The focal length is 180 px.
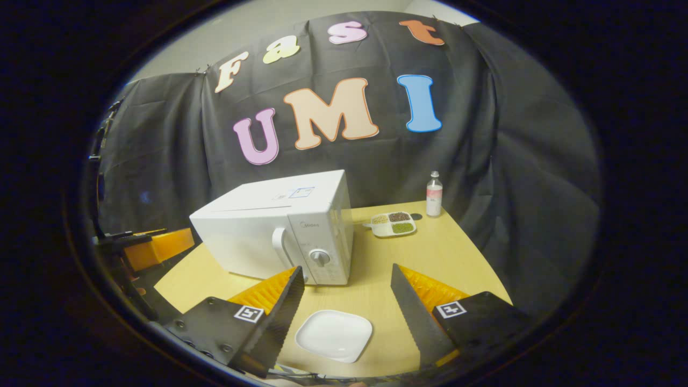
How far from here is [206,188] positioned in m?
0.824

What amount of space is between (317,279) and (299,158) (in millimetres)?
564

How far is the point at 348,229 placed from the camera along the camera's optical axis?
470 mm

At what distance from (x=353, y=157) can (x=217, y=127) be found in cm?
80.5

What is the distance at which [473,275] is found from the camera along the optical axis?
0.295 meters

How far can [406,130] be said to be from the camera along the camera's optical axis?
600mm

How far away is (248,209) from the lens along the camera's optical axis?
0.337m

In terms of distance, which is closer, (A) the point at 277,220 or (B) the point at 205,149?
(A) the point at 277,220

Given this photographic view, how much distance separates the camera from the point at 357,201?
768 mm

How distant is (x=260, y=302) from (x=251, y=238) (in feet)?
0.975

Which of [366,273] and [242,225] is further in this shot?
[366,273]

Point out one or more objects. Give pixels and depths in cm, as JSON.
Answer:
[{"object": "bottle", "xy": [433, 194], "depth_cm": 55.3}]

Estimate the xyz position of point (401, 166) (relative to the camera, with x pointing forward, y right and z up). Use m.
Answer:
(0.670, 0.234, 0.149)

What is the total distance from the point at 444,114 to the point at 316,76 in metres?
0.559

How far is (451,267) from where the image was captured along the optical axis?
348mm

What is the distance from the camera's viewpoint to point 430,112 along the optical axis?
21.42 inches

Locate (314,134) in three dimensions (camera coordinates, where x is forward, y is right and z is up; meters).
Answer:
(0.660, -0.128, 0.299)

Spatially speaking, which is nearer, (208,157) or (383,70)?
(383,70)
